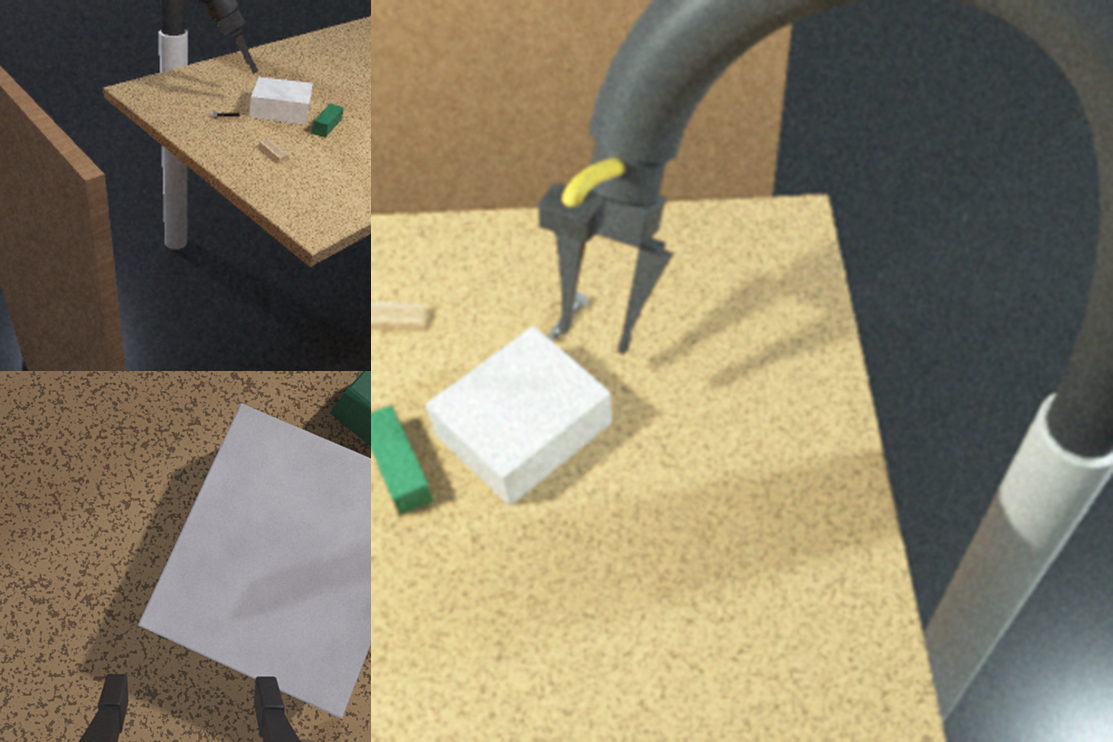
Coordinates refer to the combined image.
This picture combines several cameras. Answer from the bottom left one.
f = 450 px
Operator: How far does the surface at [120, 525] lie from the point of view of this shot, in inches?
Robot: 11.1 in
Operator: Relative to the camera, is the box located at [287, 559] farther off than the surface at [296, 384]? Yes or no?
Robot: no
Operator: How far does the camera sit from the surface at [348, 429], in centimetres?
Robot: 29.3 cm
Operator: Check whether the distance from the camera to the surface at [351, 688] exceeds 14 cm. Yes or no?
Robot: yes
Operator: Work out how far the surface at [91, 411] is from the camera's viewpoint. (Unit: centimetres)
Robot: 29.2 cm
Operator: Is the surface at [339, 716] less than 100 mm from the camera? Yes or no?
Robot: no
